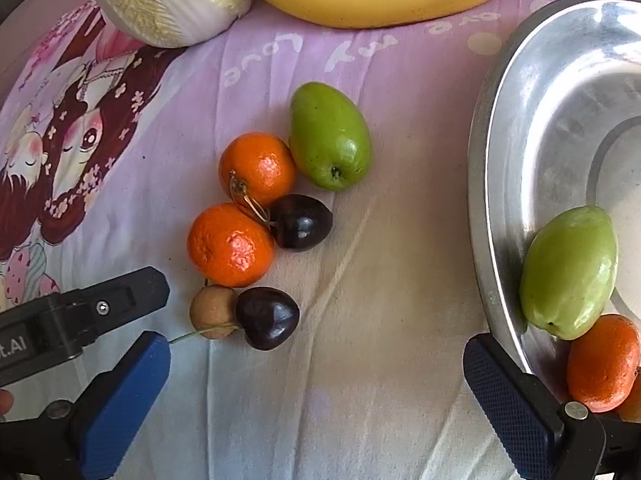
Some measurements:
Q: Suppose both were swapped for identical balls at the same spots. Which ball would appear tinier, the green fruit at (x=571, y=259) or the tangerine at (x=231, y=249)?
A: the tangerine
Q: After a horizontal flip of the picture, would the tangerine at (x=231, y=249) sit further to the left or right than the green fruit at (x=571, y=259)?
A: right
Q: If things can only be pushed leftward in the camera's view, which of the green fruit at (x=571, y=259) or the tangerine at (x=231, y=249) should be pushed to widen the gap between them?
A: the tangerine
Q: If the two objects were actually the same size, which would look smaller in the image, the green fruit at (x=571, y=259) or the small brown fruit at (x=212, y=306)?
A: the small brown fruit
